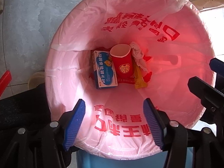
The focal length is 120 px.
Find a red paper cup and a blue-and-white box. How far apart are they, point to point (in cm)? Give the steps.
Red paper cup: pixel (122, 61), depth ≈ 32.1 cm
Blue-and-white box: pixel (104, 70), depth ≈ 33.7 cm
Gap across the image ≈ 5.4 cm
Depth gap = 33.7 − 32.1 = 1.6 cm
Straight-line distance = √(gap across the image² + depth gap²) = √(5.4² + 1.6²) = 5.6 cm
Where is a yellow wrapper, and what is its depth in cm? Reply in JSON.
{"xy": [139, 79], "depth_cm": 34.3}
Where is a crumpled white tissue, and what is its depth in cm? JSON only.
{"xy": [138, 55], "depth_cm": 34.8}
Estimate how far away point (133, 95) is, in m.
0.319
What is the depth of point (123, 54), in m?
0.321
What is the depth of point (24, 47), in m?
0.331
